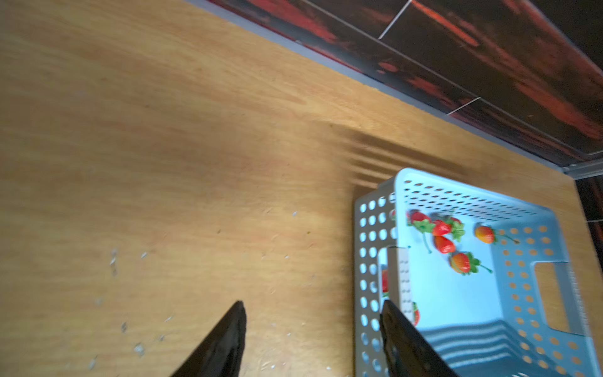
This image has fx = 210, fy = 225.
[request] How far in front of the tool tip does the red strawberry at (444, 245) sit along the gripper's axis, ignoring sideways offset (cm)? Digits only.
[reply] 16.7
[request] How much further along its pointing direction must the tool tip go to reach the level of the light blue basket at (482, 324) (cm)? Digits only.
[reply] 12.4
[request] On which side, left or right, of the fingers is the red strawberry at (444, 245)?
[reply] right
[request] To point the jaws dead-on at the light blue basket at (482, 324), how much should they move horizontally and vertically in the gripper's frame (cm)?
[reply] right: 25.4; down: 20.9
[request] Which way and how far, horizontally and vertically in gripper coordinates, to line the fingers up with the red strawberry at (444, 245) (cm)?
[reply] right: 19.5; down: 11.1
